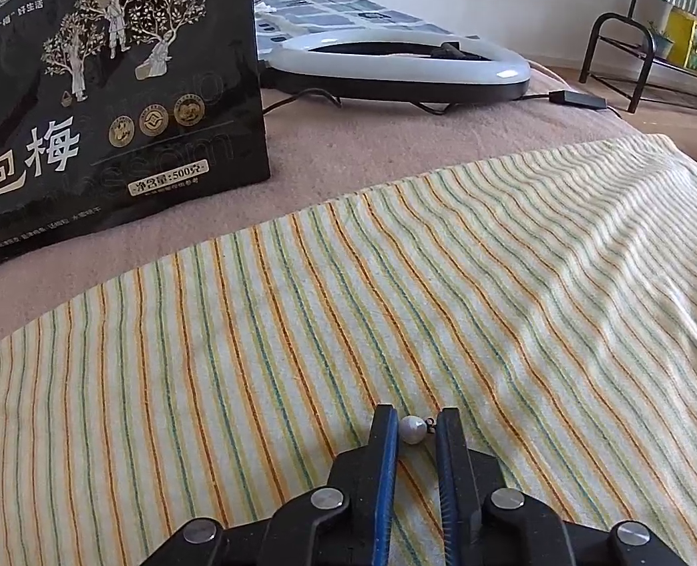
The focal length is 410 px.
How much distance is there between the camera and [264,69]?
0.333 m

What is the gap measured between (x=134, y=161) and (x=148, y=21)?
2.99 inches

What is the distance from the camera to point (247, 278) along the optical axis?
0.549 feet

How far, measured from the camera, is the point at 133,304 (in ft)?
0.524

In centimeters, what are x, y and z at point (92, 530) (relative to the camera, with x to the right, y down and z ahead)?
(-8.7, 7.5, 9.6)

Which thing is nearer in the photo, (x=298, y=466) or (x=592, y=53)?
(x=298, y=466)

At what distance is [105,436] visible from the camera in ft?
0.392

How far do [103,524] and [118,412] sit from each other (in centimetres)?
4.1

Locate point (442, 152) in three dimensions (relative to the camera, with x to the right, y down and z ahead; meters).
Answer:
(0.057, -0.083, 0.246)

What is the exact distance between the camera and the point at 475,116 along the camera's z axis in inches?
11.44

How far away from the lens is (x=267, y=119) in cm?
29.0

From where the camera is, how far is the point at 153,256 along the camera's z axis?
187 millimetres

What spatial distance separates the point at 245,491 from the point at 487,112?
30.9cm

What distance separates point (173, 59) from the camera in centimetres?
17.5

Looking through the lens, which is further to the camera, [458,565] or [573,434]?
[573,434]

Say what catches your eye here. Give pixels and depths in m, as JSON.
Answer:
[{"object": "striped towel", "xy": [579, 322], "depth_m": 0.145}, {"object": "pearl earring", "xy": [412, 430], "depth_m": 0.115}]

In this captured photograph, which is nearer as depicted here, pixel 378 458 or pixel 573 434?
pixel 378 458

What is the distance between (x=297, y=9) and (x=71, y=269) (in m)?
0.940
